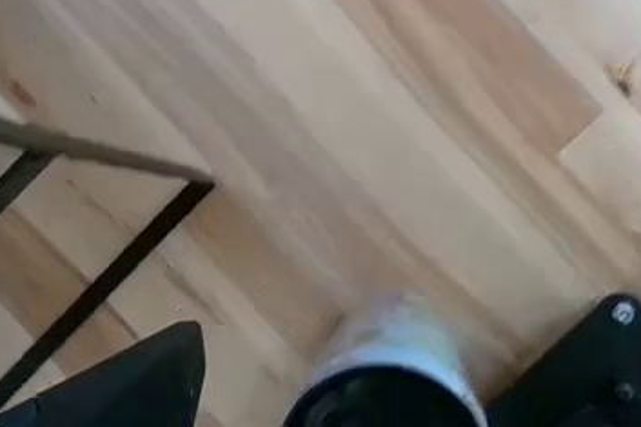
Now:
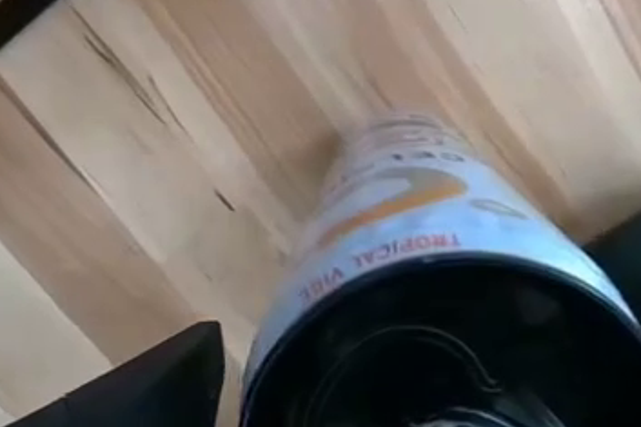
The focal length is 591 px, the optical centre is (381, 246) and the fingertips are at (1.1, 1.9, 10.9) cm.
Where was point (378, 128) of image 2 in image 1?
[369, 305]
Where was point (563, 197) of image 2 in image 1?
[513, 330]
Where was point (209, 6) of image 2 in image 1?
[246, 244]
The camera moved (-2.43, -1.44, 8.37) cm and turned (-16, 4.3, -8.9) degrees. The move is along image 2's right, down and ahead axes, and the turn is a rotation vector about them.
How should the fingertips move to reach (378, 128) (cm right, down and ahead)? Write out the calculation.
Same point in image 1: (369, 305)
Lens distortion: small
With the camera's turn undone = (369, 305) rotated by (16, -4.3, 8.9) degrees = (328, 133)
Parallax in x = 328 − 378 = -50 px
Pixels from centre = 328 − 381 = -53 px
Depth = (focal length × move right − pixels from centre × move ahead) ÷ parallax = (591 × (-2.43) − (-53) × 8.37) ÷ (-50) = (-1436.13 − (-443.61)) ÷ (-50) = -992.52 ÷ (-50) = 19.9 cm
Right of the camera = (x − centre x) × depth ÷ focal length = (378 − 381) × 19.9 ÷ 591 = -0.1 cm
Down from the camera = (y − centre y) × depth ÷ focal length = (128 − 246) × 19.9 ÷ 591 = -4.0 cm
Offset = (right, down, depth) − fingertips = (-0.1, -4.0, 19.9) − (1.1, 1.9, 10.9) = (-1.2, -5.9, 9.0) cm
Between the fingers? no
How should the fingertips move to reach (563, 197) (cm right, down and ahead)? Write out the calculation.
Same point in image 1: (513, 330)
Lens distortion: small
With the camera's turn undone = (513, 330) rotated by (16, -4.3, 8.9) degrees = (465, 180)
Parallax in x = 465 − 563 = -98 px
Pixels from centre = 465 − 381 = 84 px
Depth = (focal length × move right − pixels from centre × move ahead) ÷ parallax = (591 × (-2.43) − 84 × 8.37) ÷ (-98) = (-1436.13 − 703.08) ÷ (-98) = -2139.21 ÷ (-98) = 21.8 cm
Right of the camera = (x − centre x) × depth ÷ focal length = (563 − 381) × 21.8 ÷ 591 = 6.7 cm
Down from the camera = (y − centre y) × depth ÷ focal length = (197 − 246) × 21.8 ÷ 591 = -1.8 cm
Offset = (right, down, depth) − fingertips = (6.7, -1.8, 21.8) − (1.1, 1.9, 10.9) = (5.6, -3.7, 10.9) cm
Between the fingers? no
